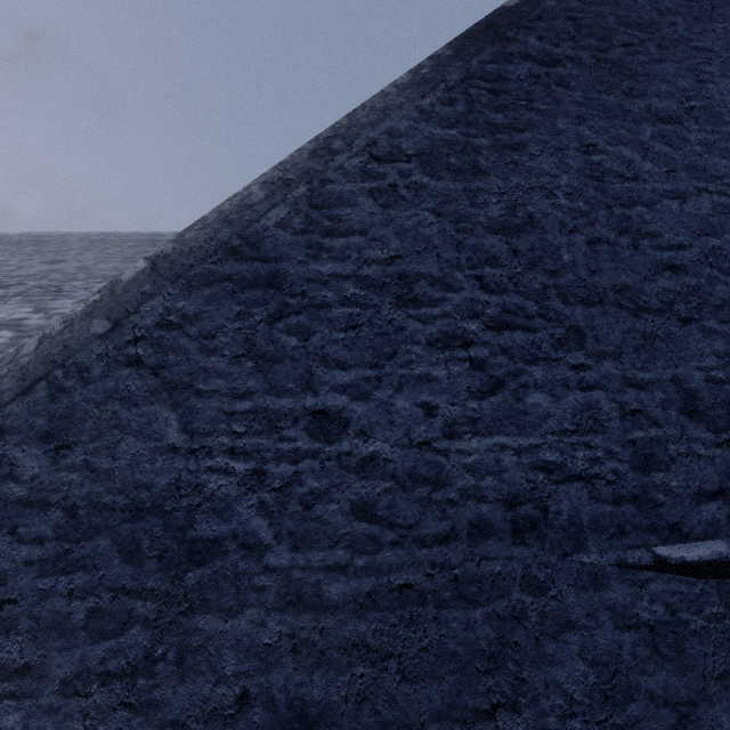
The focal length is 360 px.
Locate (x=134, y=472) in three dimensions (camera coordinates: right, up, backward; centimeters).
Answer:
(-120, -56, -190)

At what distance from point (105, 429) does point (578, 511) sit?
2631mm

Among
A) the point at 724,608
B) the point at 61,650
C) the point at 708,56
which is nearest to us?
the point at 61,650

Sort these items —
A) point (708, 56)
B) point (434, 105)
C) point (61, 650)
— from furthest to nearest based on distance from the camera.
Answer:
point (708, 56) → point (434, 105) → point (61, 650)

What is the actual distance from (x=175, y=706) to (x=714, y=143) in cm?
490

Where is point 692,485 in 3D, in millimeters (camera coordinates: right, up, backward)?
(1939, -712, -2158)

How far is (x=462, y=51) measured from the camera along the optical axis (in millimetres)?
2746

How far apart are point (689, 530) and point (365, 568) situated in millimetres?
1879

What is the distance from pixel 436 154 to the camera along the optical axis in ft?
8.18

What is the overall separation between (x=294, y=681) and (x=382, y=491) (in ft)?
3.21

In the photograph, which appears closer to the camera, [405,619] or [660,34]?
[405,619]

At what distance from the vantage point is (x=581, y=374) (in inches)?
88.0

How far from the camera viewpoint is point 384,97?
2.64 metres

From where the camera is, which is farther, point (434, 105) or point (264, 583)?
point (434, 105)

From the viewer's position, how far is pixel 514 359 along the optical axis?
7.27 ft

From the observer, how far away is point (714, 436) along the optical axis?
87.7 inches

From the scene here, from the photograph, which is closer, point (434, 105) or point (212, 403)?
point (212, 403)

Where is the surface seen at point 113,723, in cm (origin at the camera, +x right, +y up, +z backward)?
(-115, -164, -167)

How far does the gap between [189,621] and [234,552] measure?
0.36m

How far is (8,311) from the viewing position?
4.93 meters

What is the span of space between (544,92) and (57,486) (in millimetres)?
3996

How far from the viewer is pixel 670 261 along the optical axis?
2473 millimetres

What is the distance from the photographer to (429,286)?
227 centimetres
